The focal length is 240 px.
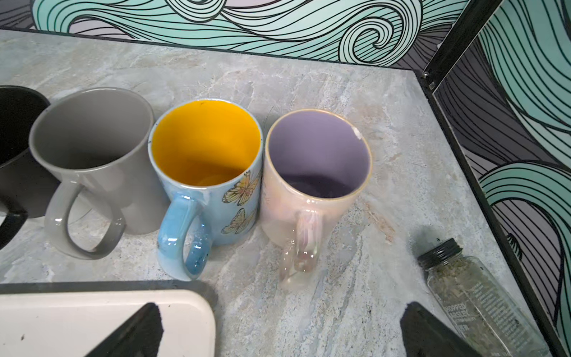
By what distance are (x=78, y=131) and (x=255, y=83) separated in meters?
0.261

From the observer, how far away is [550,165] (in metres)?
0.328

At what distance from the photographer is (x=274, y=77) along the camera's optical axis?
0.413 metres

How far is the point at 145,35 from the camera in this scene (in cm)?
43.8

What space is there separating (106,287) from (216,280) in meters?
0.100

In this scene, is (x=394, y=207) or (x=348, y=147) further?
(x=394, y=207)

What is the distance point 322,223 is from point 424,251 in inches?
6.88

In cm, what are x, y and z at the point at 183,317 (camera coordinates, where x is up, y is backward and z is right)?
(-11.7, -21.5, -9.2)

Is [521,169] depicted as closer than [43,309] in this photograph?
No

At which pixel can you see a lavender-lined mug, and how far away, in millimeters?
(317,160), 262 millimeters

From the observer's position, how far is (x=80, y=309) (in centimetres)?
20.7

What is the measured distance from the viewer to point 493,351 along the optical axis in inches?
8.52

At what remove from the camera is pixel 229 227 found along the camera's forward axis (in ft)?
0.724

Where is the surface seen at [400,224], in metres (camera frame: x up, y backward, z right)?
(-0.052, -0.302, 0.141)

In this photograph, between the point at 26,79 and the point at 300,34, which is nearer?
the point at 26,79

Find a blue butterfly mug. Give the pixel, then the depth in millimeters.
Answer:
(209, 152), 253 millimeters

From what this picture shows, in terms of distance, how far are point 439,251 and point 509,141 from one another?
257 mm

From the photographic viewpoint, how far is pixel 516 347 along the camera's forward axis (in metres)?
0.209

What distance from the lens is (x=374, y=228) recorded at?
0.964 ft

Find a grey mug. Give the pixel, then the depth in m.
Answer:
(93, 141), 0.214 m
